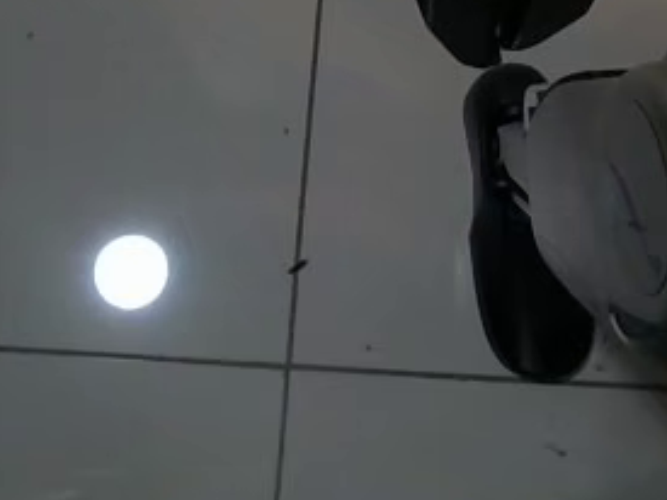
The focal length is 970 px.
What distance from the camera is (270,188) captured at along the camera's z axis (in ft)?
1.942

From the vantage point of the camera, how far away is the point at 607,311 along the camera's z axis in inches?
11.17

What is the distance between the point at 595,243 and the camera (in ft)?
0.855

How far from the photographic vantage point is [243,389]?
0.578 m

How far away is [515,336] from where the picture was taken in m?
0.571

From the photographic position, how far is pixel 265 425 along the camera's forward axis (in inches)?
22.61

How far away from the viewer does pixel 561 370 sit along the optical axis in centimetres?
57.0

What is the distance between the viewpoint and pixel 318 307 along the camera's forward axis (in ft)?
1.913

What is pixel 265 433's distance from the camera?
57.4 centimetres
